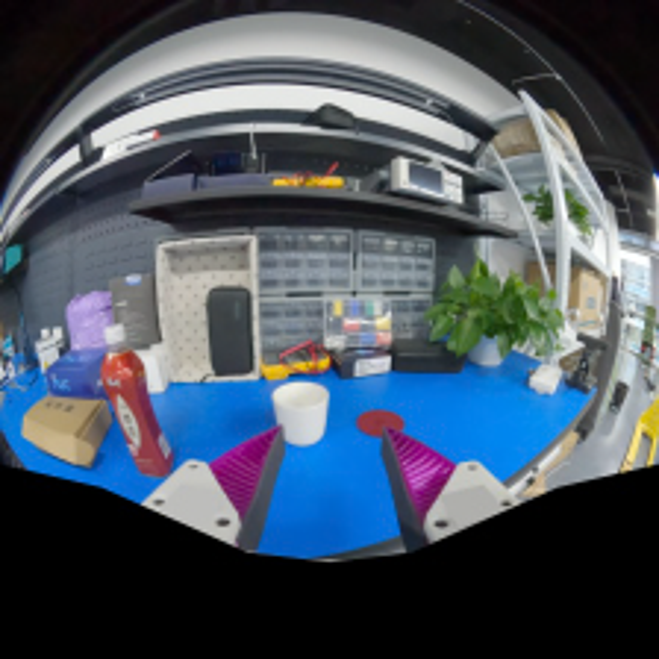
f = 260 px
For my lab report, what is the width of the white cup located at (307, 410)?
7.5cm

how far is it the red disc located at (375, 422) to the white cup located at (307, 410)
16.7cm

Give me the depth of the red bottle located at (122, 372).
22.3cm

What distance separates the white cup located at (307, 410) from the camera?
35.2cm

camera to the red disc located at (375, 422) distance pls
45.5cm

